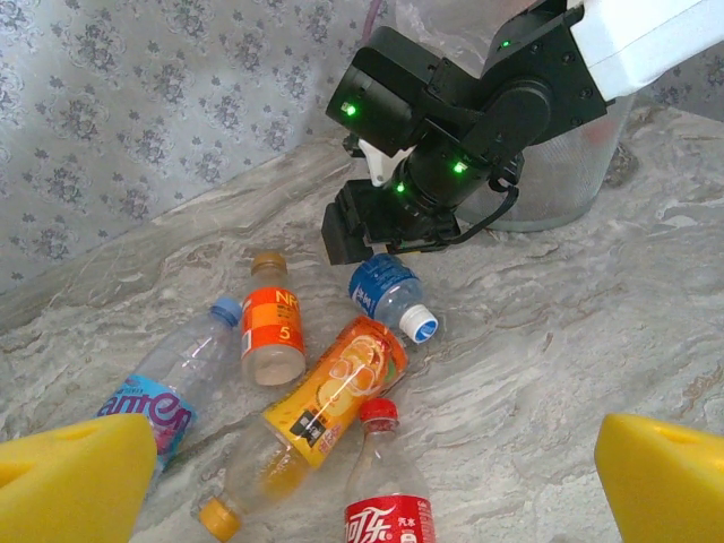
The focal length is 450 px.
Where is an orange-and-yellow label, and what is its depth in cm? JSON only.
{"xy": [365, 361], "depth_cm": 37.0}
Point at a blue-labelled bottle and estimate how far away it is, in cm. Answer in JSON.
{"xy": [174, 381], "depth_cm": 37.9}
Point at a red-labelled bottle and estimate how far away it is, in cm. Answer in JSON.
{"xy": [388, 509], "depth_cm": 28.7}
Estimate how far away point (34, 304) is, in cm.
56.0
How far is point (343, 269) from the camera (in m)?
0.526
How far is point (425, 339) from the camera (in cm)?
41.5
